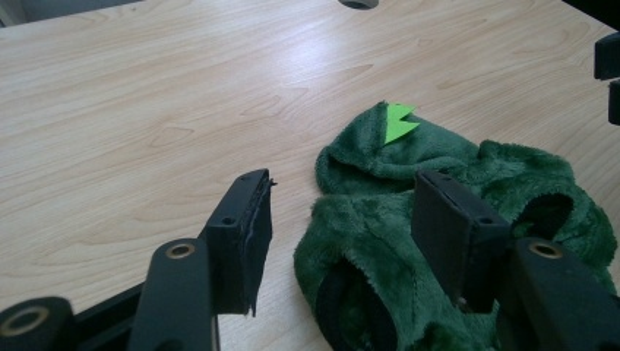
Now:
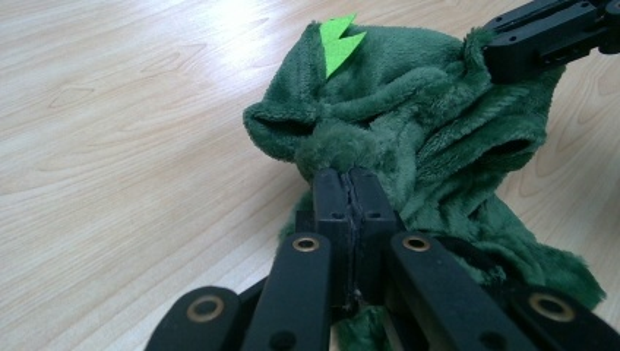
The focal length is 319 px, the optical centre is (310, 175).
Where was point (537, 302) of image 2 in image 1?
on the gripper
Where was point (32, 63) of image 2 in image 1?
[138, 96]
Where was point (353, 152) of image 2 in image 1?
moved
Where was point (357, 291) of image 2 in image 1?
on the gripper
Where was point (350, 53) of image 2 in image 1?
moved
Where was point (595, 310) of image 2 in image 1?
out of view
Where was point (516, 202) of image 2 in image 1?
out of view
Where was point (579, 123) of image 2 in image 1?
out of view
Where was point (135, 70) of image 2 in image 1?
[235, 113]
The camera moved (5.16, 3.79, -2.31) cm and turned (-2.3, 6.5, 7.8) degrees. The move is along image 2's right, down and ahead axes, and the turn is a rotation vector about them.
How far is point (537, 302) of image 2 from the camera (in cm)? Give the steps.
In image 1: it moves with the camera, so can't triangulate
Depth ≈ 5.7 cm
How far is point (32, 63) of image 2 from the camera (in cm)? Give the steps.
In image 1: (138, 96)
Lens distortion: small
With the camera's turn undone = (138, 96) rotated by (2.3, -6.5, -7.8) degrees = (75, 105)
Parallax in x = 75 − 32 = 43 px
Pixels from centre = 75 − 310 = -235 px
Depth = (focal length × move right − pixels from centre × move ahead) / parallax = (319 × 5.16 − (-235) × (-2.31)) / 43 = (1646.04 − 542.85) / 43 = 1103.19 / 43 = 25.7 cm
